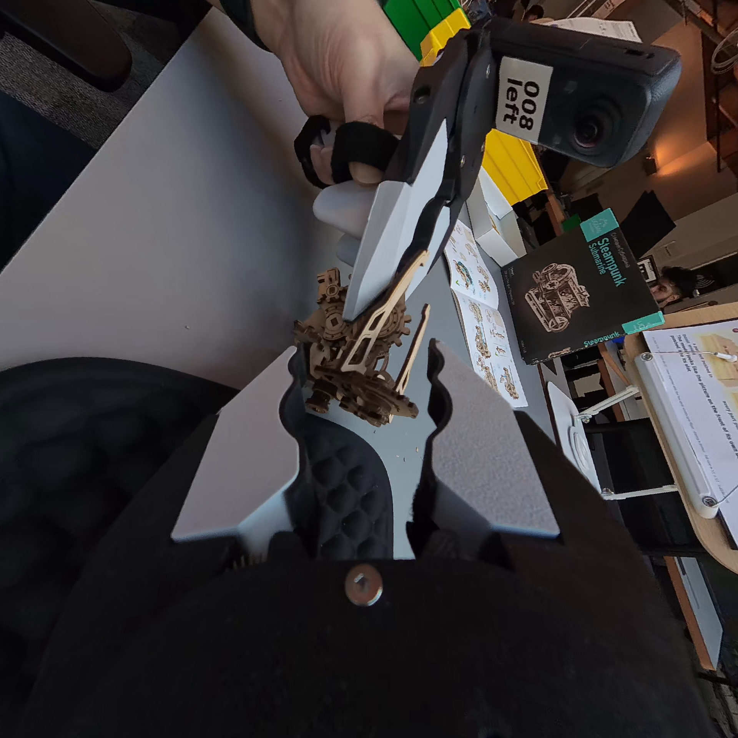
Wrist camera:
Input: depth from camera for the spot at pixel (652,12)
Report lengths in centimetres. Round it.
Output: 408 centimetres.
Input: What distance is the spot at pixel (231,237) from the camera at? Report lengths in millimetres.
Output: 182 millimetres.
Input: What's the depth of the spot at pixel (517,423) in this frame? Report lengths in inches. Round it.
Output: 3 inches.
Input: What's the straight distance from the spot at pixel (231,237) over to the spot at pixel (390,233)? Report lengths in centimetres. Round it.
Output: 10 centimetres.
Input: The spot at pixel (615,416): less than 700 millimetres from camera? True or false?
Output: False.
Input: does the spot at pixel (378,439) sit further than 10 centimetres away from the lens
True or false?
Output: True.
